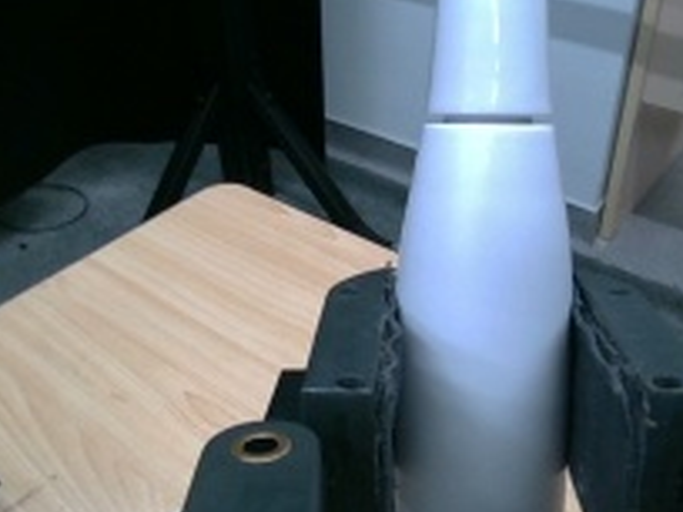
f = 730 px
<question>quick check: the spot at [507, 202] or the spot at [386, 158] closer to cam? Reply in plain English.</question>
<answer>The spot at [507, 202].</answer>
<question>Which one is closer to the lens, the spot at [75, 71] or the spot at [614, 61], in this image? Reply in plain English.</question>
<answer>The spot at [614, 61], I think.</answer>
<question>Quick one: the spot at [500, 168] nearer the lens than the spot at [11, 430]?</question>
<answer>Yes.</answer>
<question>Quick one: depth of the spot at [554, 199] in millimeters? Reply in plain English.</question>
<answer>Estimated at 89 millimeters.</answer>
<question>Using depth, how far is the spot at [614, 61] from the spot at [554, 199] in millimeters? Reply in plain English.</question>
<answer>Approximately 1321 millimeters.</answer>
